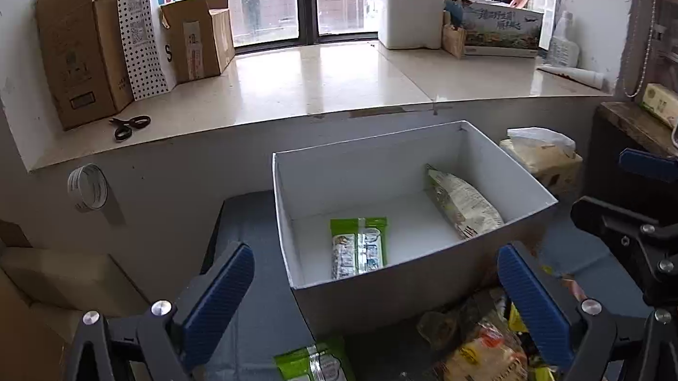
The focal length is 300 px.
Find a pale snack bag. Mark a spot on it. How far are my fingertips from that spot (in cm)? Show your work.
Where the fingertips would meet: pixel (377, 235), depth ≈ 13.1 cm
Pale snack bag: pixel (463, 202), depth ≈ 39.5 cm
Ahead = object depth - fingertip depth = 39.5 - 13.1 = 26.4 cm
Right of the fingertips ≈ 11.8 cm
Down from the fingertips ≈ 2.6 cm
Total distance = √(ahead² + right² + down²) = √(26.4² + 11.8² + 2.6²) = 29.0 cm
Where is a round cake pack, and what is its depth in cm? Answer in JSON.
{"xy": [485, 364], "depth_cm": 20.8}
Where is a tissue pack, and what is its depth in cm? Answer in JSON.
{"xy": [543, 152], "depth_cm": 43.8}
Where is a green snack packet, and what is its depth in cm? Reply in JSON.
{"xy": [359, 248], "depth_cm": 36.7}
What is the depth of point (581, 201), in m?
0.132
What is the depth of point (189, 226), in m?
0.483
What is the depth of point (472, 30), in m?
0.734
